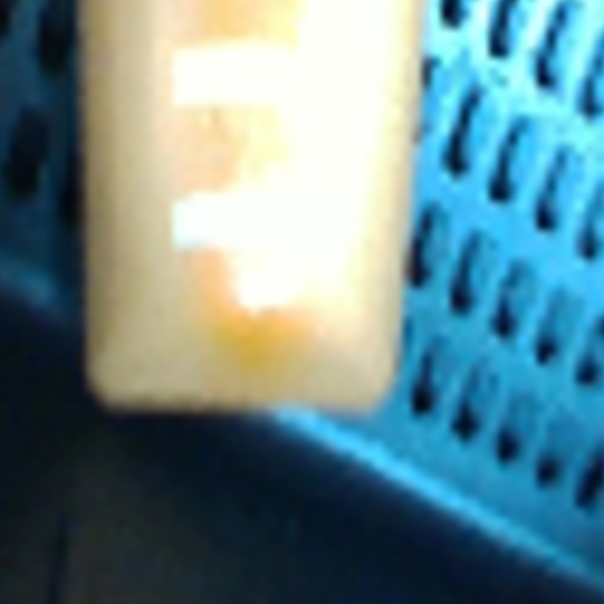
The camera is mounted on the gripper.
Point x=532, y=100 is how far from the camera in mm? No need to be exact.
Its depth is about 281 millimeters.
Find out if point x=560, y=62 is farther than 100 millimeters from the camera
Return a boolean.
true
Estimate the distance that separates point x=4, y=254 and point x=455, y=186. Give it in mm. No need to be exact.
107 millimeters or so.
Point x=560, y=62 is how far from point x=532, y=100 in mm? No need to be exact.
Straight line: 10 millimeters.
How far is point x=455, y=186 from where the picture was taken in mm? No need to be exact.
Its depth is about 286 millimeters.
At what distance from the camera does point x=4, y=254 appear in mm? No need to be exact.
277 millimeters or so.
